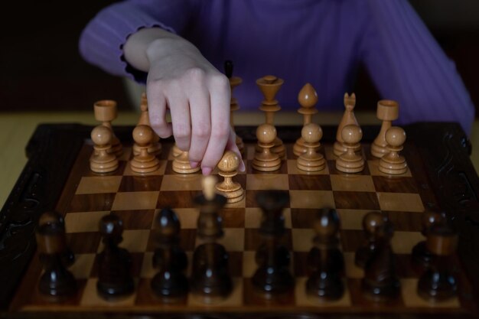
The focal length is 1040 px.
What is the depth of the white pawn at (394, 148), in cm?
102.3
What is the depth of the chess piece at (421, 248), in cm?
86.8
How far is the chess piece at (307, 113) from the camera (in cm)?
107.0
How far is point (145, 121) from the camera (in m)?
1.074
